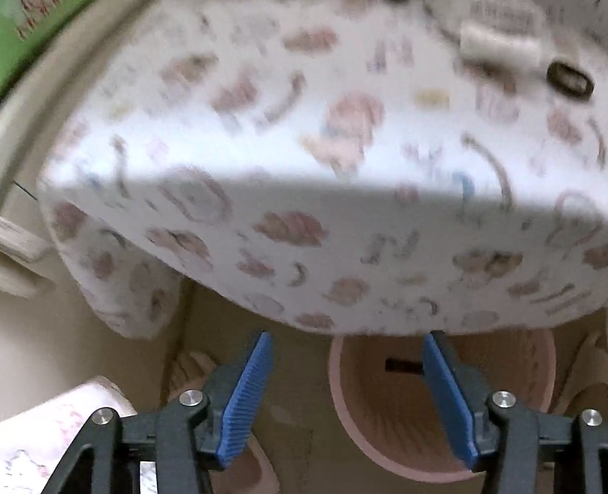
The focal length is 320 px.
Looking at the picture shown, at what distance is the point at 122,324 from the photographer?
0.925 feet

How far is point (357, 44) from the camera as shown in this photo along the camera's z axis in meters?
0.153

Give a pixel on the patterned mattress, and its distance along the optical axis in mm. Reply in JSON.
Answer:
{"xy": [347, 155], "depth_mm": 120}

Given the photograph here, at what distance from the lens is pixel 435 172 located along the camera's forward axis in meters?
0.113

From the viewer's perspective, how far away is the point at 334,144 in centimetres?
12.3

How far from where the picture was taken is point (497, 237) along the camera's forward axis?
124mm

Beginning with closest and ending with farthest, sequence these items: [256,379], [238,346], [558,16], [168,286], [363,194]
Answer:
[256,379] < [363,194] < [558,16] < [168,286] < [238,346]

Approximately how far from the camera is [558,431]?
0.052 m

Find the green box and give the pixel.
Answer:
(7, 35)

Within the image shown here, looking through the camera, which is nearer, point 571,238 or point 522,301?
point 571,238

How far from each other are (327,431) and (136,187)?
46.3 centimetres

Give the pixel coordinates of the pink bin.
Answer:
[399, 448]

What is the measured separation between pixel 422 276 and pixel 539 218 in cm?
7.5

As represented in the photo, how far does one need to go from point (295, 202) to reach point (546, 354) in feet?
1.062

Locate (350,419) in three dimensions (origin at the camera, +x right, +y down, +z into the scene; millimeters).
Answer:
(39, 158, 263)

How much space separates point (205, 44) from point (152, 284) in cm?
23.6

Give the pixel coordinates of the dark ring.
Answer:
(569,80)

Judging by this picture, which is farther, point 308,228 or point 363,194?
point 308,228

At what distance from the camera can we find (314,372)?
0.487m

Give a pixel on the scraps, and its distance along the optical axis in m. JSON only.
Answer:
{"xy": [498, 43], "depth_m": 0.123}

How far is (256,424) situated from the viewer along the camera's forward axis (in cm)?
46.4

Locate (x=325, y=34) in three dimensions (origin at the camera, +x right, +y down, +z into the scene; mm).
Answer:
(9, -126, 160)
